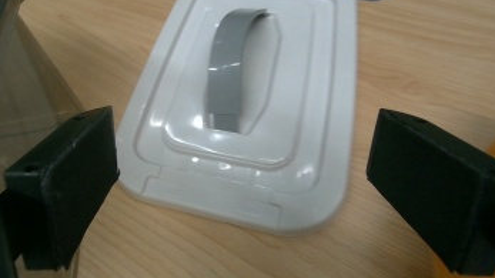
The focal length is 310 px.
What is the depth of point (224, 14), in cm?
30.2
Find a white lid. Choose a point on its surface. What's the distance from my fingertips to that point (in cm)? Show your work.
Where the fingertips would meet: at (235, 127), depth ≈ 11.2 cm
White lid: at (258, 177), depth ≈ 20.8 cm
Forward = object depth − fingertip depth = 20.8 − 11.2 = 9.6 cm
Right of the fingertips ≈ 2.4 cm
Down from the fingertips ≈ 3.9 cm
Distance = √(forward² + right² + down²) = √(9.6² + 2.4² + 3.9²) = 10.6 cm
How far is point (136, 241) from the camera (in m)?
0.205
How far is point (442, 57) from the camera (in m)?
0.245
